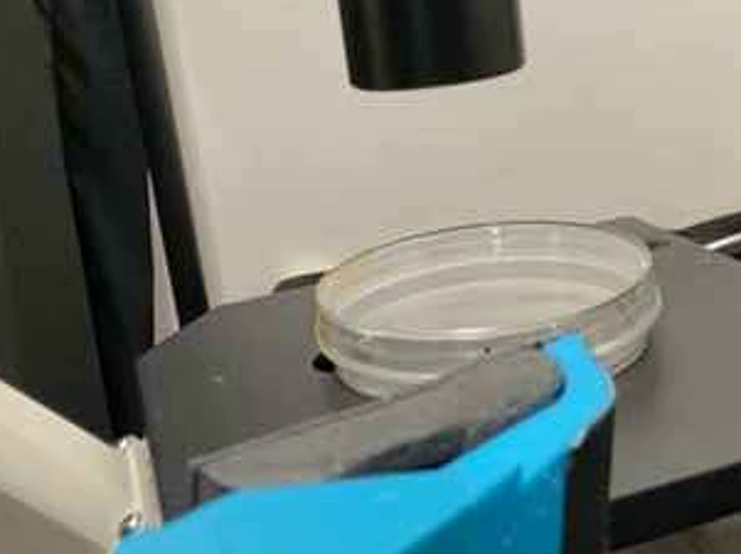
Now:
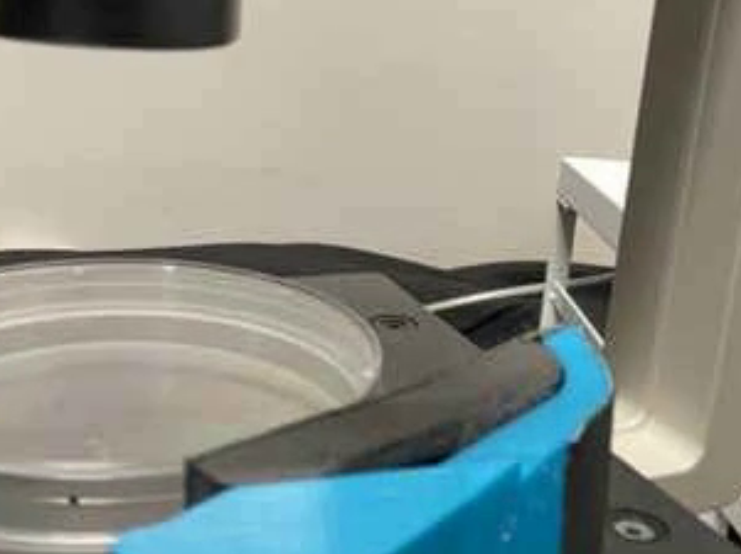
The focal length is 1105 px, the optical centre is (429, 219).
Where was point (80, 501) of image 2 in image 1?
[488, 350]
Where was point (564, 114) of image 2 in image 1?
out of view
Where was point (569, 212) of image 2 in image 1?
out of view
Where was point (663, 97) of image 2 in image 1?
out of view
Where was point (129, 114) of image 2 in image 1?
[379, 143]
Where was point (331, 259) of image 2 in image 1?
hidden
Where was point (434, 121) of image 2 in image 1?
[648, 97]
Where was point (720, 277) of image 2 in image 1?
out of view
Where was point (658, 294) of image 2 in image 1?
out of view
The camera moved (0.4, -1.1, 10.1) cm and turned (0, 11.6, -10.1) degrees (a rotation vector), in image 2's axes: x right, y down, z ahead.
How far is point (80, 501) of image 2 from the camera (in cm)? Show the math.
Match in image 1: (488, 350)
Lens distortion: small
With the camera's turn undone = (488, 350) rotated by (0, -11.6, 10.1) degrees = (240, 340)
Parallax in y = 340 - 501 = -161 px
Pixels from centre = 340 - 219 = 121 px
Depth = (focal length × move down - pixels from centre × move ahead) / parallax = (1105 × (-1.1) - 121 × 10.1) / (-161) = (-1215.5 - 1222.1) / (-161) = -2437.6 / (-161) = 15.1 cm
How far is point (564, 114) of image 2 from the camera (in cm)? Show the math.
Match in image 1: out of view, so can't triangulate
Estimated depth ≈ 100.9 cm
